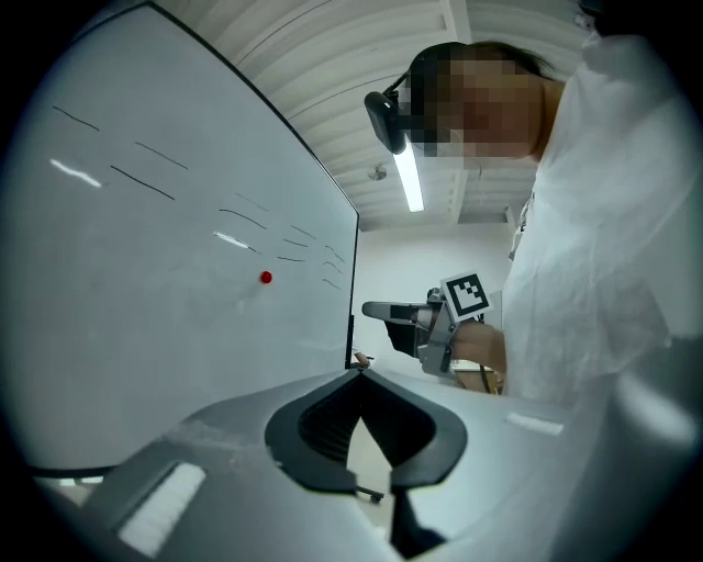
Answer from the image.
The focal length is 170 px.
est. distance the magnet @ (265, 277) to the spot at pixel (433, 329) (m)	0.37
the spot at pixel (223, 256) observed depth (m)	0.28
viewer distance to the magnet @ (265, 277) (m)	0.37
